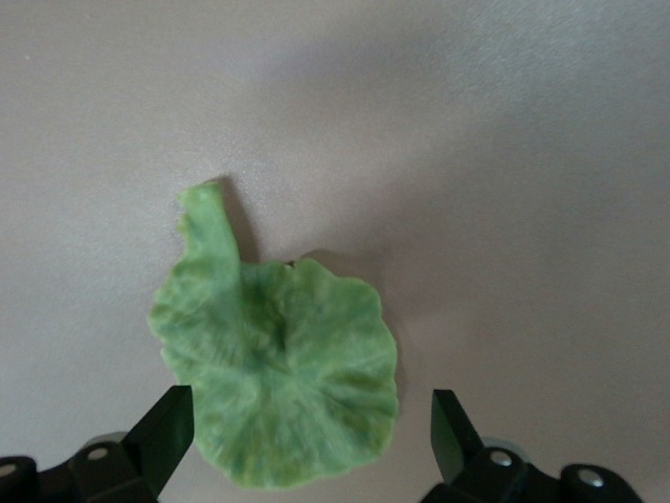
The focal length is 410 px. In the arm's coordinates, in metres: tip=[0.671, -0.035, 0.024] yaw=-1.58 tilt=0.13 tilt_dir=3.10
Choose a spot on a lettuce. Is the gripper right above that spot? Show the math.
Lettuce: pixel (277, 372)
Spot straight below the gripper: (316, 380)
Error right in the image ≈ -0.017 m
Error up in the image ≈ 0.004 m
Image right, in the arm's axes = (cos(yaw), sin(yaw)) = (cos(-1.58), sin(-1.58)) = (-0.009, -1.000)
Image up, in the arm's axes = (-sin(yaw), cos(yaw)) = (1.000, -0.009)
Move = error right × image right + error up × image up = -0.017 × (-0.009, -1.000) + 0.004 × (1.000, -0.009) = (0.004, 0.017) m
Goal = tip + move = (0.671, -0.035) + (0.004, 0.017) = (0.675, -0.018) m
Length of the move = √(0.004² + 0.017²) = 0.017 m
Lined up (within 0.02 m)? 0.017 < 0.02, so yes
